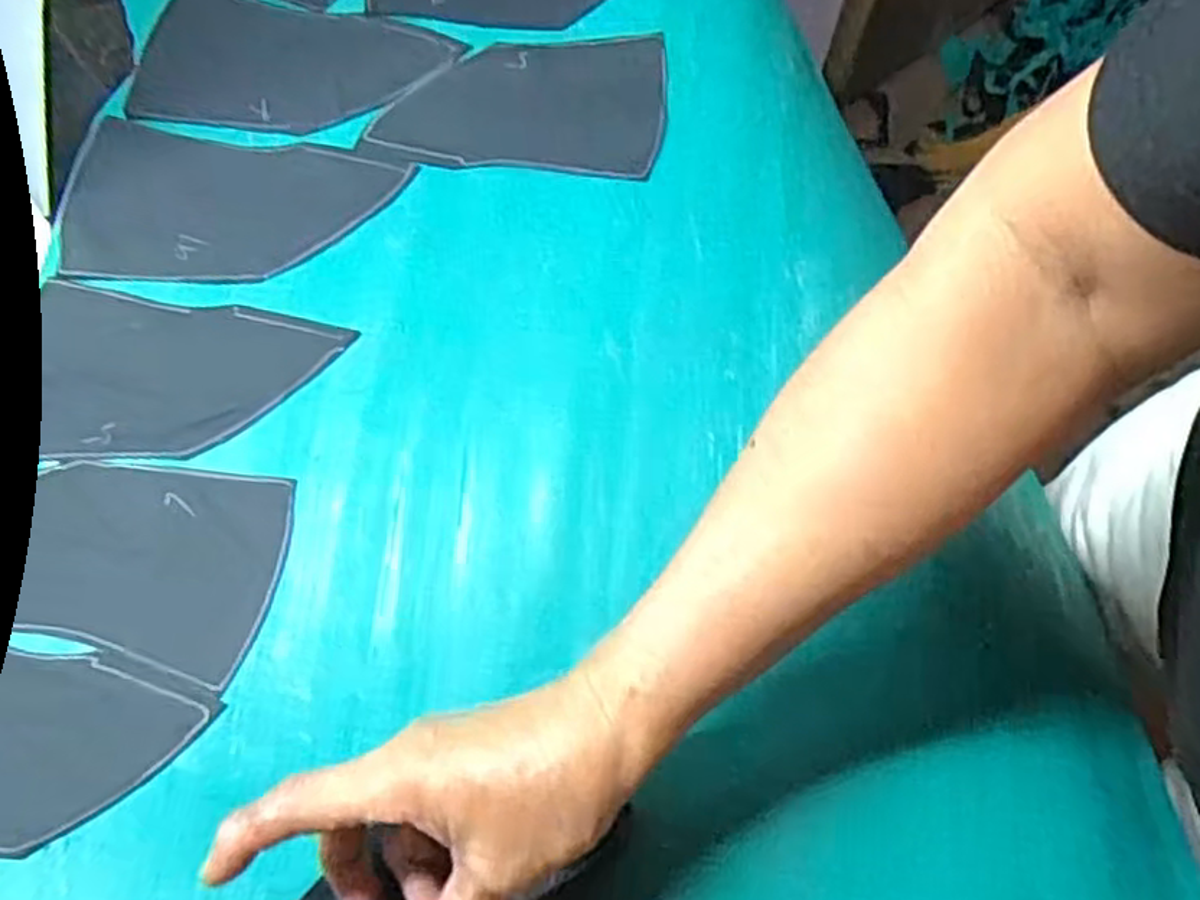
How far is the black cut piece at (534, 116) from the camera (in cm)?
52.3
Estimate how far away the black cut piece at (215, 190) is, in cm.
50.2
